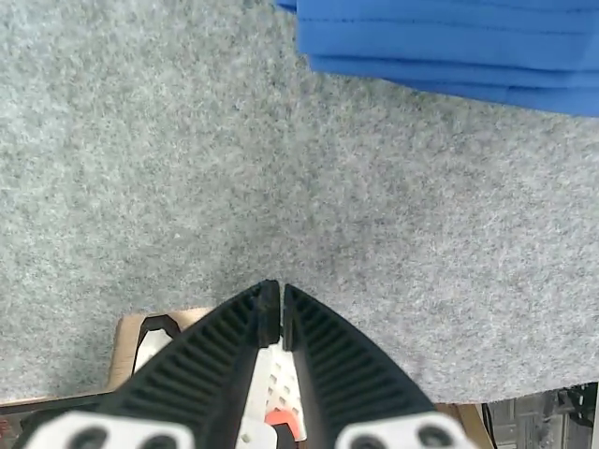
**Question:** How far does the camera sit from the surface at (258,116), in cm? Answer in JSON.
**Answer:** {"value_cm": 18.6}

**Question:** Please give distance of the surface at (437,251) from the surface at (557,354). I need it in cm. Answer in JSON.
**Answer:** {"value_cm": 10.0}

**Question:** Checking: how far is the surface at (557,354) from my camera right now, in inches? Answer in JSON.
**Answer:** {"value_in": 9.4}

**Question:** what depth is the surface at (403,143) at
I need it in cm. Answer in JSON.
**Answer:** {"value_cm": 19.0}

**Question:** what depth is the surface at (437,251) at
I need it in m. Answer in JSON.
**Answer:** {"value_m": 0.212}

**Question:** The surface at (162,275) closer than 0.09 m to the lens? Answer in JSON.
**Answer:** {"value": false}

